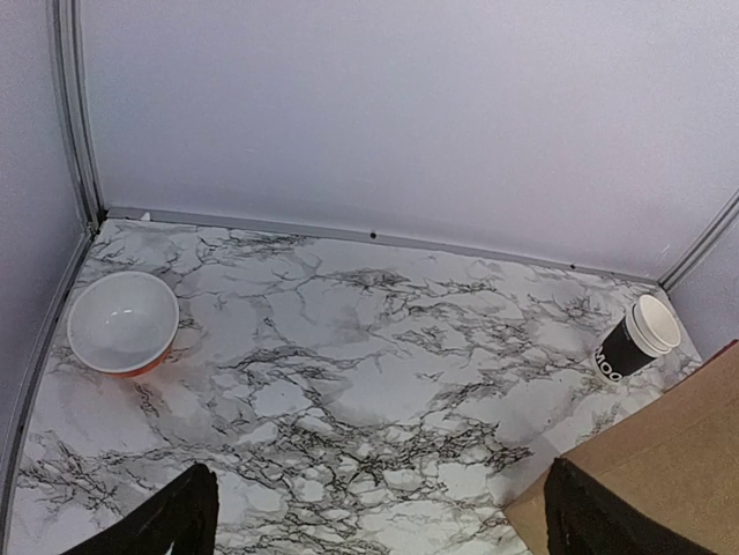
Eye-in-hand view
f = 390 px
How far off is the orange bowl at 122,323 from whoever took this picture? 35.1cm
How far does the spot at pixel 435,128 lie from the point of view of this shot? 47.4cm
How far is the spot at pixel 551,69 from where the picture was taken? 41.4cm
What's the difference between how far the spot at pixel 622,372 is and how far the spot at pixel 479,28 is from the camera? 10.6cm
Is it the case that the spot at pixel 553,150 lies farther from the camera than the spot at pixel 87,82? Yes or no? Yes
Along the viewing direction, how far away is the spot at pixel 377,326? 46.9cm
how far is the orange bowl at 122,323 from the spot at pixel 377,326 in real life 29.3cm
